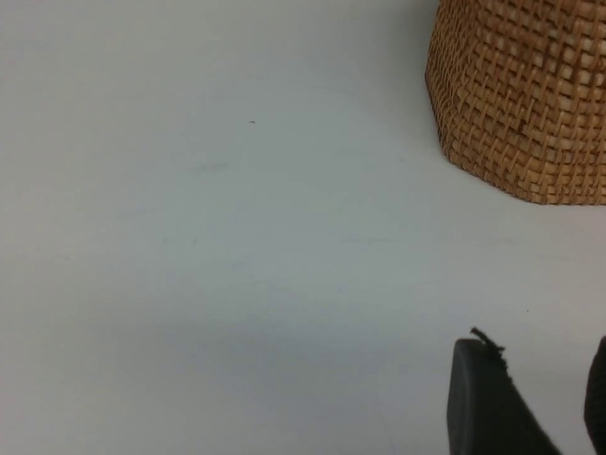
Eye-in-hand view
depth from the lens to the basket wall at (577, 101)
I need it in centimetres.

Estimated at 27.2 centimetres.

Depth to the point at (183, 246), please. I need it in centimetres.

Somewhere near 28.3 centimetres.

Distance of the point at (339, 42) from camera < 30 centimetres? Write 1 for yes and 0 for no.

0

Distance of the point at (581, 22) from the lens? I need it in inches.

The point at (581, 22) sits about 9.8 inches away.

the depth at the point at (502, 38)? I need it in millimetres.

The camera is 280 millimetres from the point at (502, 38).

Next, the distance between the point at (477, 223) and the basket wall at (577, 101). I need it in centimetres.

About 7.7 centimetres, straight-line.

